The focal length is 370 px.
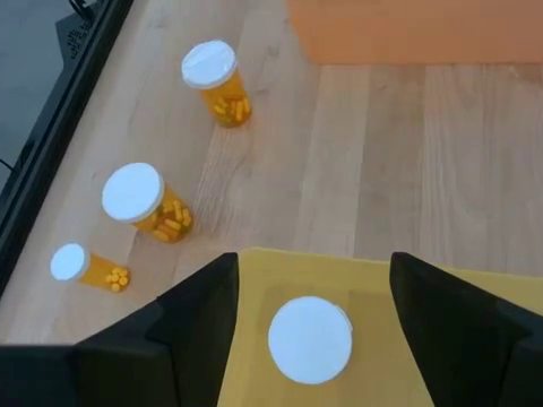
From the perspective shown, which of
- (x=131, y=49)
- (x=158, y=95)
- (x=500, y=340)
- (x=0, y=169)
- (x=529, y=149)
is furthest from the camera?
(x=0, y=169)

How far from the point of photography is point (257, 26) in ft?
1.288

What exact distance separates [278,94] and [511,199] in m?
0.216

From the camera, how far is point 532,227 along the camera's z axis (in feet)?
0.823

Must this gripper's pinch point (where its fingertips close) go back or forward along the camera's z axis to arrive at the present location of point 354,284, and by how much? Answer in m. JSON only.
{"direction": "forward", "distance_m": 0.155}

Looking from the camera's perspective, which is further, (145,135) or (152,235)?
(145,135)

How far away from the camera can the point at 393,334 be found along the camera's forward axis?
0.244 metres

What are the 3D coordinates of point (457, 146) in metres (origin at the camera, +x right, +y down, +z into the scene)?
(0.149, -0.046, 0.288)

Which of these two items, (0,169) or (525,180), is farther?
(0,169)

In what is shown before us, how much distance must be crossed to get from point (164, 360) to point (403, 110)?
0.305 metres

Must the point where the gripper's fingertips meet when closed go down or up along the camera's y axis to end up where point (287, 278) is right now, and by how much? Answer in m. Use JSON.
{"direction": "down", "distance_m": 0.037}

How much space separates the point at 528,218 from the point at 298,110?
20.4 cm

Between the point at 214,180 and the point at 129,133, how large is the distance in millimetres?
113

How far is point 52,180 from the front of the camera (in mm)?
368

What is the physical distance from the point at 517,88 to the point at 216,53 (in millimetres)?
250

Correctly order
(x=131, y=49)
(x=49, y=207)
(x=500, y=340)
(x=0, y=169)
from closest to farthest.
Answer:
(x=500, y=340) → (x=49, y=207) → (x=131, y=49) → (x=0, y=169)

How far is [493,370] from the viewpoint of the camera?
2.40 inches

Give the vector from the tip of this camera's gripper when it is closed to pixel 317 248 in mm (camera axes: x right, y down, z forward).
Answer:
(22, 14, 172)

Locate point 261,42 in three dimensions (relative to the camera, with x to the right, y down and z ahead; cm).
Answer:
(-1.0, -16.7, 38.1)

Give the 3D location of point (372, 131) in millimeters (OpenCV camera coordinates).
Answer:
(87, -61, 311)

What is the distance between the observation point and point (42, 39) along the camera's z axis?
6.340 feet

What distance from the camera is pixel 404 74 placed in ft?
1.070

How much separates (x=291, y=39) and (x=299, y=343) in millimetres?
303

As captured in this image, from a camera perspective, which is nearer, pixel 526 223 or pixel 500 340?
pixel 500 340

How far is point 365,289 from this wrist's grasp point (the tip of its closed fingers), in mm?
166

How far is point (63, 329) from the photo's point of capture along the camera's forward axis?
0.991ft

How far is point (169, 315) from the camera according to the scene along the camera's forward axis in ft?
0.225
